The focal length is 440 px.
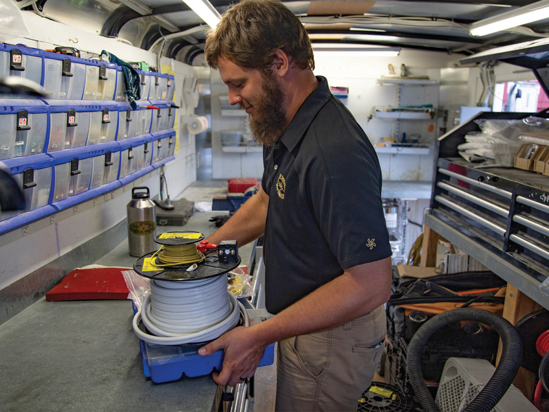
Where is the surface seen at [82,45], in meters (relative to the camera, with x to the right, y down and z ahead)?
(-1.10, -0.92, 2.50)

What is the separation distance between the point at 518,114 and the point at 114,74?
310cm

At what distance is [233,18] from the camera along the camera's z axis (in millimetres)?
1402

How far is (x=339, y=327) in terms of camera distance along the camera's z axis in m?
1.52

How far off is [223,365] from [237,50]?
0.95m

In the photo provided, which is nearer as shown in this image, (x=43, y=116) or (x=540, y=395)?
(x=43, y=116)

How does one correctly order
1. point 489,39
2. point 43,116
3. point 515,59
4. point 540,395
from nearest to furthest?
1. point 43,116
2. point 540,395
3. point 515,59
4. point 489,39

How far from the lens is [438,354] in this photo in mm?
2775

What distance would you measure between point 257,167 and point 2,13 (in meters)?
5.24

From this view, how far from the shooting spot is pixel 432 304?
292 cm

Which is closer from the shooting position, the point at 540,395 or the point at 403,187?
the point at 540,395

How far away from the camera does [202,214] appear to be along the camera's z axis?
3825mm

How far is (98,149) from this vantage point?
2.34m

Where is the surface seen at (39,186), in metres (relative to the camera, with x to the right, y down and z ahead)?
(-0.99, -0.08, 1.84)

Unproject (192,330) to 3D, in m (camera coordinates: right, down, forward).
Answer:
(-0.24, 0.36, 1.27)

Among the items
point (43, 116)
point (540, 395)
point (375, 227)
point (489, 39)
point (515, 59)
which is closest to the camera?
point (375, 227)

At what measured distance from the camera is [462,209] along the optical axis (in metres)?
3.37

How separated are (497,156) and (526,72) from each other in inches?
84.3

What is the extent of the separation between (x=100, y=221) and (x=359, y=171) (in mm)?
1989

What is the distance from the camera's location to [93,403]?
1.28 meters

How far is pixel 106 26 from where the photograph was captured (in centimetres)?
300

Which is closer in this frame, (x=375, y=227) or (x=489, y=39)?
(x=375, y=227)

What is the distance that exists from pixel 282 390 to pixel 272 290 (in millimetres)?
413
